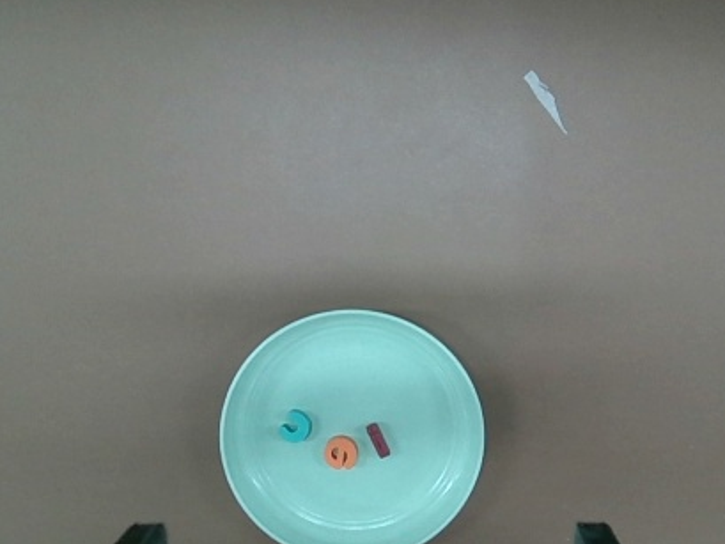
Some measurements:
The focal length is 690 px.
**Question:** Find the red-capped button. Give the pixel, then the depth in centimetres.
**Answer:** No red-capped button visible.

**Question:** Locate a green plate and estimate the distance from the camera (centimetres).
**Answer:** x=412, y=528, 52.6 centimetres

